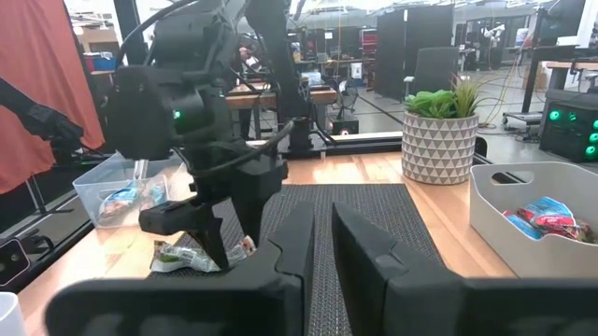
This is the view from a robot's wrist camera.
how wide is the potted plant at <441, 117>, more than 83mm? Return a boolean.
True
